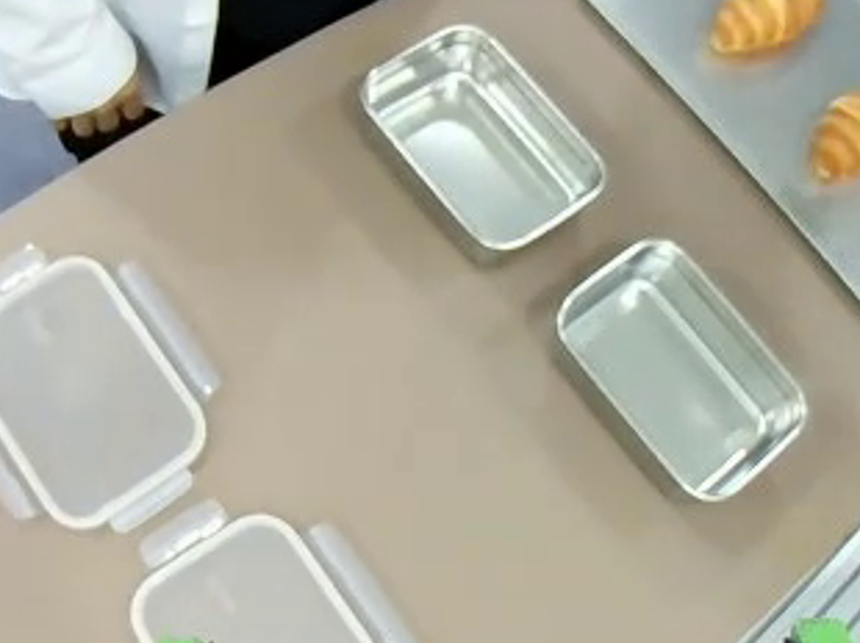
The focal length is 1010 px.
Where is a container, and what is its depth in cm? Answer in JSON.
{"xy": [467, 126], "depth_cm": 81.2}
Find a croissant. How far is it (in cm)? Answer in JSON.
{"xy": [764, 15], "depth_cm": 86.8}
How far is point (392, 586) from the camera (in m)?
0.686
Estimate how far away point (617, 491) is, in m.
0.741
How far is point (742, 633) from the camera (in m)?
0.724
